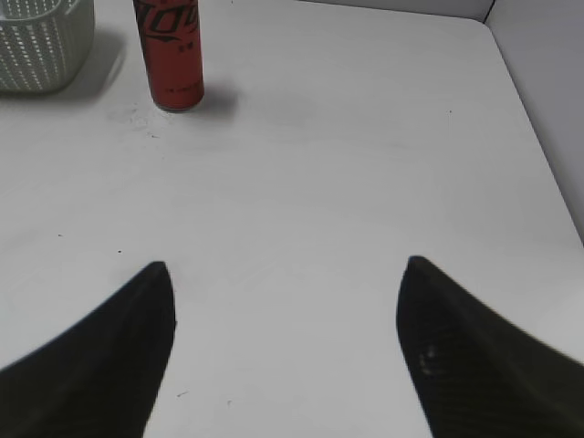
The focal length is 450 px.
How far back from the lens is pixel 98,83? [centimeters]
48.1 centimeters
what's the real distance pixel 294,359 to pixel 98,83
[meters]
0.357 meters
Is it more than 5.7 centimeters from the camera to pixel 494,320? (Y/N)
Y
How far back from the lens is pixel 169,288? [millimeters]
115 millimeters
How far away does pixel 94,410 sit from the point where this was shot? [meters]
0.073 meters
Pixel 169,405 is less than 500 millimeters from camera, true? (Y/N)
Y
